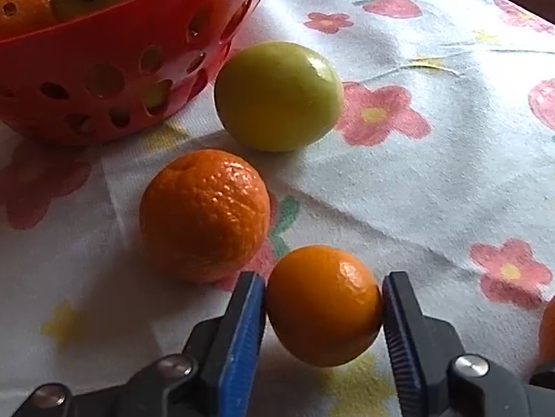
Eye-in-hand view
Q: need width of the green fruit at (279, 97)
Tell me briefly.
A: Maybe 5.5 cm.
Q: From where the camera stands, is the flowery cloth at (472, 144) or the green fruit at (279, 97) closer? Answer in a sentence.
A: The green fruit is nearer.
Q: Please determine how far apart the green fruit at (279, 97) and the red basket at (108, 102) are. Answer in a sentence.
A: I get 7.2 cm.
